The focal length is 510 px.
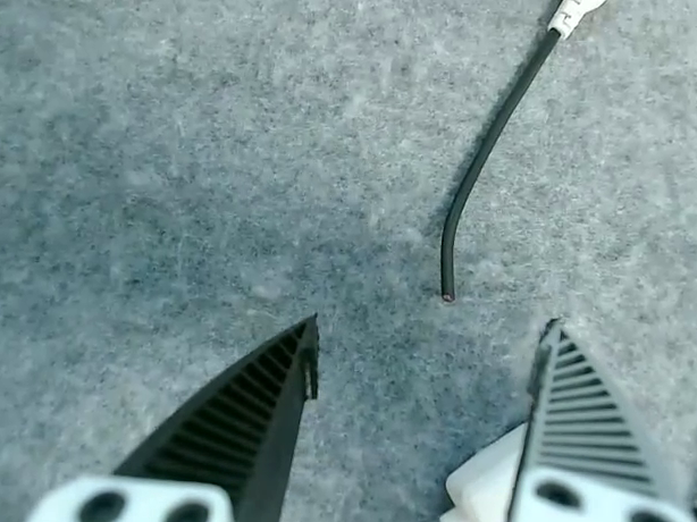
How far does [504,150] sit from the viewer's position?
0.227 m

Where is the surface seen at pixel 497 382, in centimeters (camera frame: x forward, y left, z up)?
(18.7, -5.4, -4.4)

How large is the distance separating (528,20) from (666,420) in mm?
188

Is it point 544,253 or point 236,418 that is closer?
point 236,418

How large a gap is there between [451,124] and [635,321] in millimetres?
115

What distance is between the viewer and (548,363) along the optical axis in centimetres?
10.7

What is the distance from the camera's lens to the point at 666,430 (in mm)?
164

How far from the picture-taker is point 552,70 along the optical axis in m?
0.240

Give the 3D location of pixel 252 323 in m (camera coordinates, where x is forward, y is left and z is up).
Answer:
(0.228, 0.043, -0.028)

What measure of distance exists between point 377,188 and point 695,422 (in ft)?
0.485

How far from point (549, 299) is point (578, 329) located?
15 mm

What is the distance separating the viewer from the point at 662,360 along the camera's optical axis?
0.568ft

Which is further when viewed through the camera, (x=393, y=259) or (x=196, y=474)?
(x=393, y=259)

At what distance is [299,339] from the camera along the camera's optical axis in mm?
127

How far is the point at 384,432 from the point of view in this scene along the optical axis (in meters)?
0.192

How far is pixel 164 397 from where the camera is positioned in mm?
225

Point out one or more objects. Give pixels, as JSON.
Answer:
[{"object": "grey tabletop", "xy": [156, 161]}]
